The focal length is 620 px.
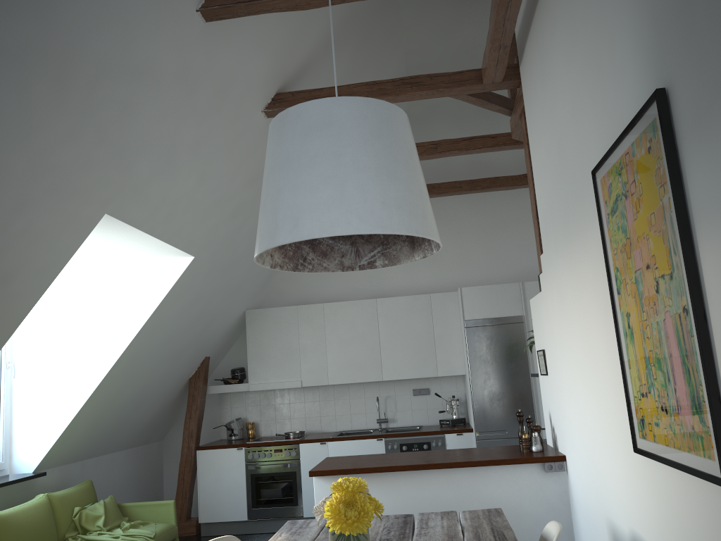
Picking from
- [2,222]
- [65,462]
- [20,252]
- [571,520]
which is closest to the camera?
[2,222]

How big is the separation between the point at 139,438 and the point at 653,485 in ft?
18.5

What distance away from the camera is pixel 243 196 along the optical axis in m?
5.24

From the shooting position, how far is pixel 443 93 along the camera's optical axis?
4533mm

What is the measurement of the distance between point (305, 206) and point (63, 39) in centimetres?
153

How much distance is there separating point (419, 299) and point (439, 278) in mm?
598

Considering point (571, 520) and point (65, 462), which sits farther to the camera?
point (65, 462)

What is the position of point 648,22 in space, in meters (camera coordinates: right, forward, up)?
(0.93, 2.02, 0.80)

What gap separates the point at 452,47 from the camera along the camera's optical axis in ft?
21.0

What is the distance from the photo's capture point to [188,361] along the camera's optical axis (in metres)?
6.54

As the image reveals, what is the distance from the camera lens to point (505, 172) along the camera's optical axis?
7.48 m

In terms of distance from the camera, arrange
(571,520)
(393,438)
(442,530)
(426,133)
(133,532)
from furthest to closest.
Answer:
(426,133) > (393,438) > (133,532) > (571,520) > (442,530)

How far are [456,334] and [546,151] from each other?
3348 millimetres

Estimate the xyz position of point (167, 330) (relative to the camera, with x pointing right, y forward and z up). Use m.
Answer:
(-1.73, 5.58, -0.54)

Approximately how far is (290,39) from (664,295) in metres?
3.22

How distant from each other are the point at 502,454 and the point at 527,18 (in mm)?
2860

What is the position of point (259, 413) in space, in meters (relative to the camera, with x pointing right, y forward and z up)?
(-1.19, 7.35, -1.68)

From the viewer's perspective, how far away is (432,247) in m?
2.41

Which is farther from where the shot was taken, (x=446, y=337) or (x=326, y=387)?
(x=326, y=387)

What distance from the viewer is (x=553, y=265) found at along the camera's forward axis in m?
3.86

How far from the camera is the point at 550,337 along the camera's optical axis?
416cm

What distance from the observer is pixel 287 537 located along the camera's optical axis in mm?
2960

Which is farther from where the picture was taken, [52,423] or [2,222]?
[52,423]
